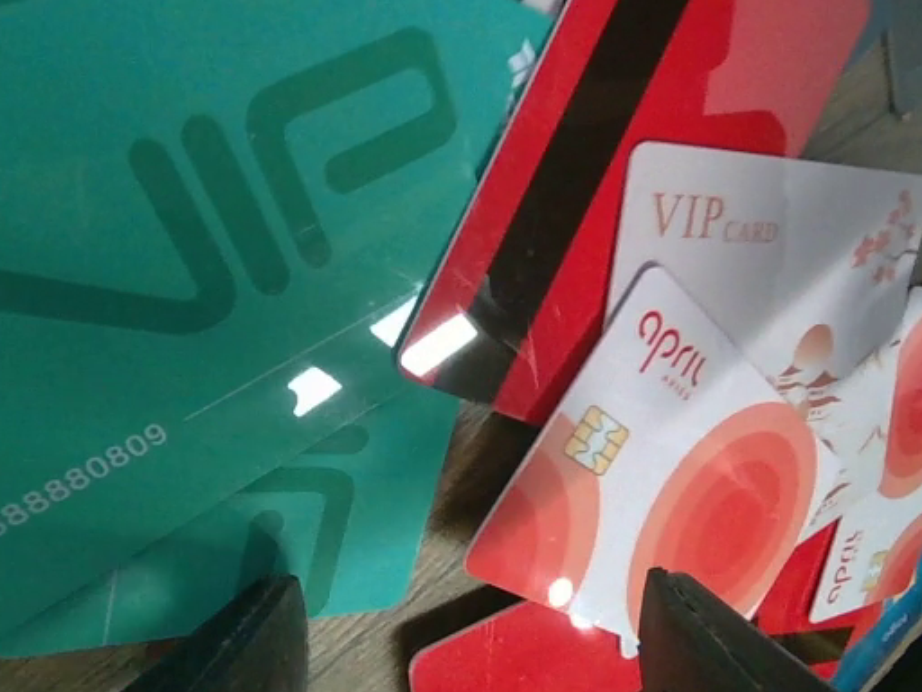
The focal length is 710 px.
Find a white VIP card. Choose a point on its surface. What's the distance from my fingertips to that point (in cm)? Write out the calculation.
Where the fingertips would meet: pixel (474, 616), depth ≈ 9.5 cm
White VIP card: pixel (672, 462), depth ≈ 12.4 cm
Ahead = object depth - fingertip depth = 12.4 - 9.5 = 2.9 cm
Right of the fingertips ≈ 3.5 cm
Down from the fingertips ≈ -1.7 cm
Straight-line distance = √(ahead² + right² + down²) = √(2.9² + 3.5² + (-1.7)²) = 4.9 cm
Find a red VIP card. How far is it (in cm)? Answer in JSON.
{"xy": [708, 33], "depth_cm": 10.0}
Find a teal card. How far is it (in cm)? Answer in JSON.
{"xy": [177, 172], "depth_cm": 7.1}
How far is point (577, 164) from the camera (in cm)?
9.5
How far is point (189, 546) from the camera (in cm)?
8.6
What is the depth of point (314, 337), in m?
0.085
